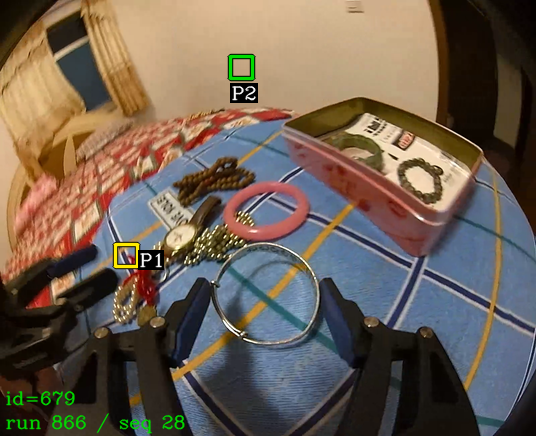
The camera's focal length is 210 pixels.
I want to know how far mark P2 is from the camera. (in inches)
Looks like 46.9in.

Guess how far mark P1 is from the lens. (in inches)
7.4in or so.

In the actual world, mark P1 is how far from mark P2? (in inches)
Somewhere around 63.2in.

